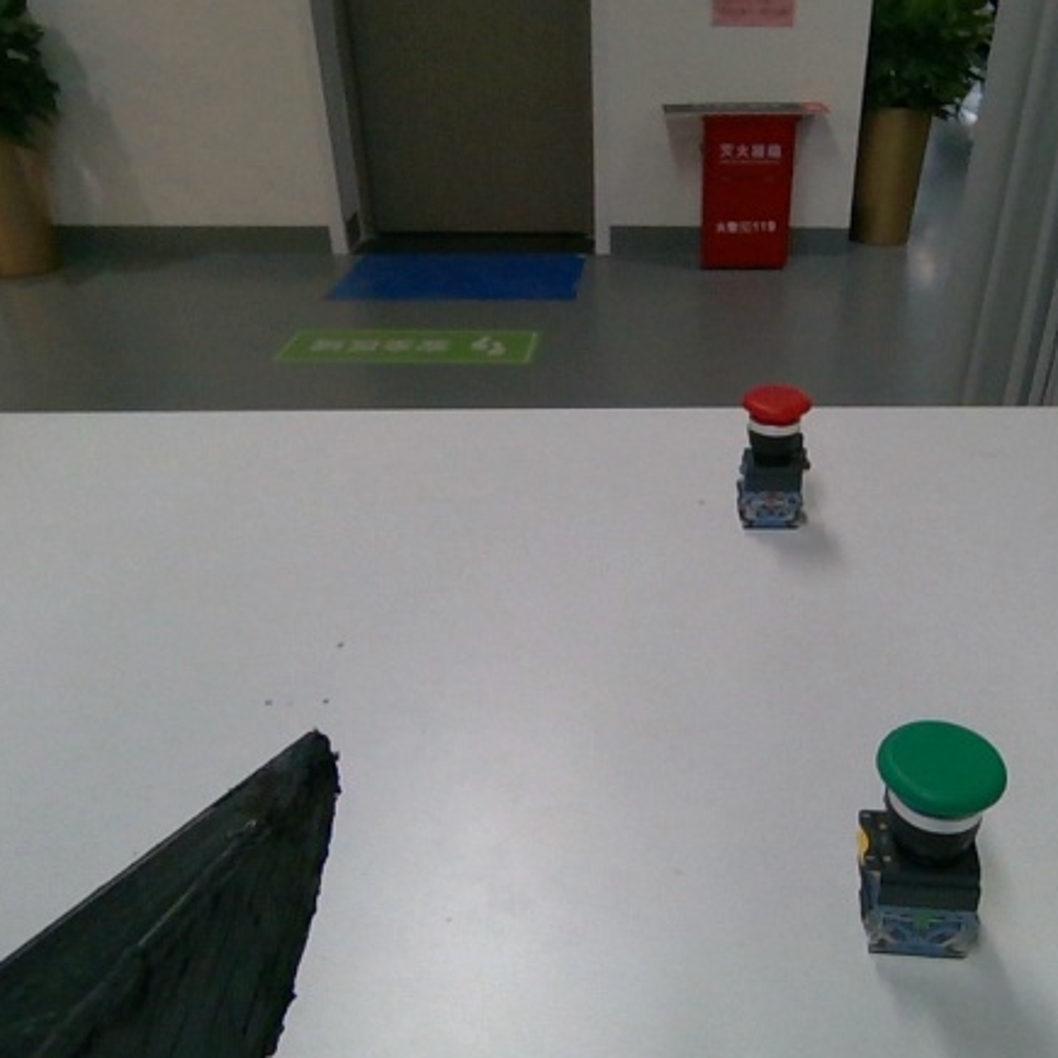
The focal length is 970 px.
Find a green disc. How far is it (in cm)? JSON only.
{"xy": [942, 767], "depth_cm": 27.1}
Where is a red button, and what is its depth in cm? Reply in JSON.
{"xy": [774, 402], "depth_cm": 52.1}
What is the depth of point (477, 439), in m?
0.644
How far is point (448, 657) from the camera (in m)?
0.450
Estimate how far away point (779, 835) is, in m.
0.358
